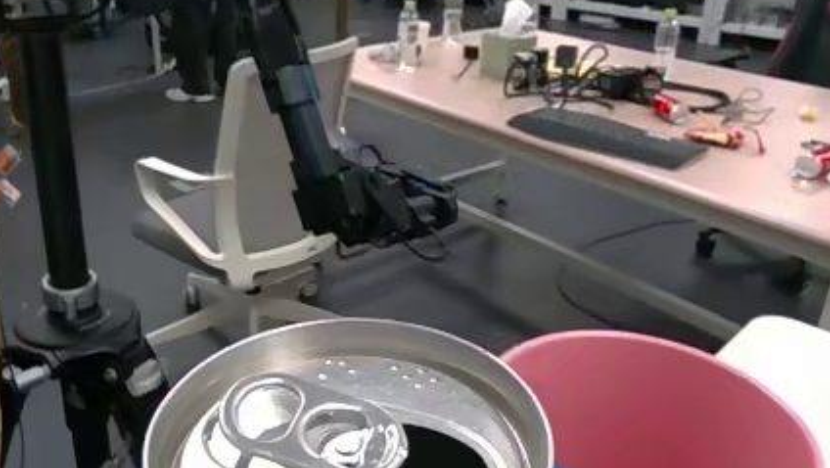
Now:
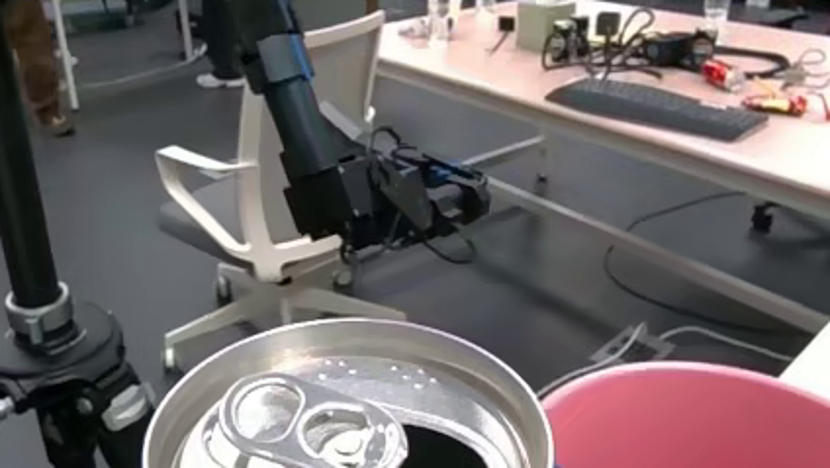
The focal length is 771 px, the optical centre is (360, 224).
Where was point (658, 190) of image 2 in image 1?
[610, 215]
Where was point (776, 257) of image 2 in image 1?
[717, 280]
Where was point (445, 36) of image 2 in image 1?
[413, 62]
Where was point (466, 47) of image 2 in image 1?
[433, 74]
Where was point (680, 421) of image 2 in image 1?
[607, 377]
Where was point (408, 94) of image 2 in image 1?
[373, 115]
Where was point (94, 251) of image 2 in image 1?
hidden
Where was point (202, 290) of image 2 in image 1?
[174, 298]
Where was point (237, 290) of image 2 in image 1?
[206, 299]
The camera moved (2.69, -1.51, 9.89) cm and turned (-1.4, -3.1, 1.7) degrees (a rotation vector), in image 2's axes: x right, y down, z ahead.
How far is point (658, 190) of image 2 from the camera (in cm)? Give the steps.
Same point in image 1: (610, 215)
Lens distortion: small
With the camera's turn undone = (610, 215) rotated by (1.4, 3.1, -1.7) degrees = (656, 188)
Shift in x = 656 − 658 = -2 px, too small to triangulate
Depth by eye ≈ 310.8 cm
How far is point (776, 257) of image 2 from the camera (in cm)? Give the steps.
Same point in image 1: (717, 280)
Lens distortion: small
With the camera's turn undone = (717, 280) rotated by (1.4, 3.1, -1.7) degrees = (770, 251)
Shift in x = 770 − 776 = -6 px, too small to triangulate
Depth by eye ≈ 257.4 cm
